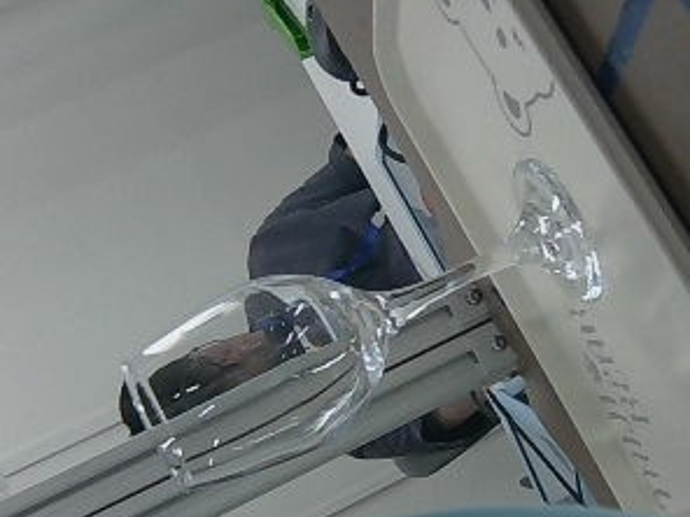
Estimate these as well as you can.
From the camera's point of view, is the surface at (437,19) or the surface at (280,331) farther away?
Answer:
the surface at (437,19)
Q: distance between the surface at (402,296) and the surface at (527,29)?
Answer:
137 millimetres
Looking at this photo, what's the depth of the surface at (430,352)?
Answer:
643 millimetres
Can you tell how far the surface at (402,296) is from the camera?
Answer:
469 millimetres
